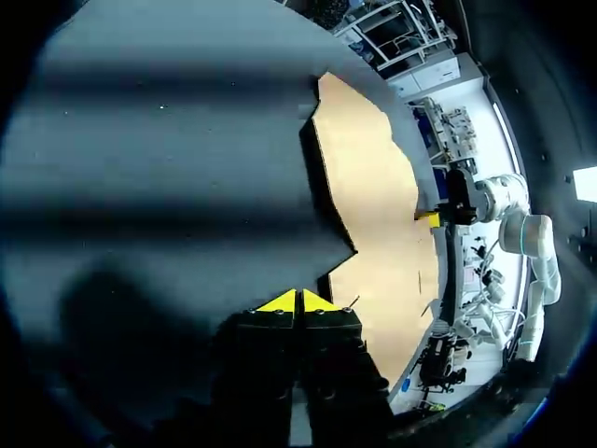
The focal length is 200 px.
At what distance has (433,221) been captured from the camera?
0.934 feet

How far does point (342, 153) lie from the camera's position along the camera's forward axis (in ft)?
0.529

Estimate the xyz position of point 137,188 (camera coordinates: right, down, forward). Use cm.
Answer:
(-6.8, -1.3, 6.1)

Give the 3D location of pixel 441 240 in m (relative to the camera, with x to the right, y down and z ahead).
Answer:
(0.460, 0.069, 0.518)

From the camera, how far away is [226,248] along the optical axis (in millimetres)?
86

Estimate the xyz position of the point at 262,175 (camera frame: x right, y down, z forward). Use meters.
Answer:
(-0.021, -0.025, 0.107)

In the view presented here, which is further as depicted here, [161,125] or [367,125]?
[367,125]

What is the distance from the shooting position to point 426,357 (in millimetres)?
1772

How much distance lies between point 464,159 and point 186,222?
4663 millimetres

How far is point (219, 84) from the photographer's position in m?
0.094

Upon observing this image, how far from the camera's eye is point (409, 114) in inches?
21.45

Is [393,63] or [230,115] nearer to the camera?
[230,115]

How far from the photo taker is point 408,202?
26.8 centimetres

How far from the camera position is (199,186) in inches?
3.22

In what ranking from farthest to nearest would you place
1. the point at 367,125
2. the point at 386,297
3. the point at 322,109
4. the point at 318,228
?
the point at 367,125, the point at 386,297, the point at 322,109, the point at 318,228

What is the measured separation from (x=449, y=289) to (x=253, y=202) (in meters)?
1.503

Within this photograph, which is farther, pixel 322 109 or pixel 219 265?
pixel 322 109

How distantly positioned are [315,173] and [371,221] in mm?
76

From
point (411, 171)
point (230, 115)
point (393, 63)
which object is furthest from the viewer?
point (393, 63)

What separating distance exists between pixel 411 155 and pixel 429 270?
24.9 centimetres

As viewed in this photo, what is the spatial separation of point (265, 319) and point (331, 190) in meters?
0.091

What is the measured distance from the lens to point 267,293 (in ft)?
0.316
